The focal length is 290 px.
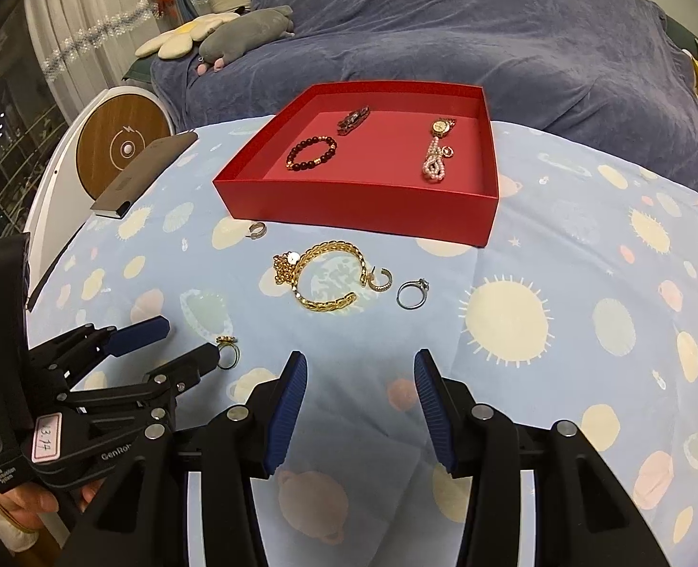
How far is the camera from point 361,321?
0.194 metres

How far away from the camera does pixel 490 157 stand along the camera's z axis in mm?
215

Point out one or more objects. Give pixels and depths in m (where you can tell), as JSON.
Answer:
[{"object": "gold ring", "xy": [226, 350]}, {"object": "red tray", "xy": [359, 204], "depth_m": 0.213}, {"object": "small hoop earring", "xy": [257, 229]}, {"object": "silver ring", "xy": [412, 293]}, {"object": "chain", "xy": [328, 278]}, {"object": "pearl bracelet", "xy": [434, 161]}]

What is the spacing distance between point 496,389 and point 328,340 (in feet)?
0.367

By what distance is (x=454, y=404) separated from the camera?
0.079 m

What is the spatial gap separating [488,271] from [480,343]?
5.8 centimetres

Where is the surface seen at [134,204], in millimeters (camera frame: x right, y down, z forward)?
(-339, -123, 359)

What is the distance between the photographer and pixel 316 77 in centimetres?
70.8

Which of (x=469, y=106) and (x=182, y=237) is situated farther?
(x=469, y=106)

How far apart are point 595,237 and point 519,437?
0.231 m

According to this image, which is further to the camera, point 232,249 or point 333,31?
point 333,31

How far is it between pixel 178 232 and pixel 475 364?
12.48 inches

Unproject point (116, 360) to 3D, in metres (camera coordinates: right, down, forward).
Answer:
(-0.220, 0.073, 0.206)

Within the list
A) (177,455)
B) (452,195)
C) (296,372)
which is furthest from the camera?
(452,195)

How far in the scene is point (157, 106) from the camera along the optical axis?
82.5cm

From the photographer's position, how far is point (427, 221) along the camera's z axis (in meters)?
0.205

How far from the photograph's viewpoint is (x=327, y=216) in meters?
0.236

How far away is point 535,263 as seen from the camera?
19.2 centimetres
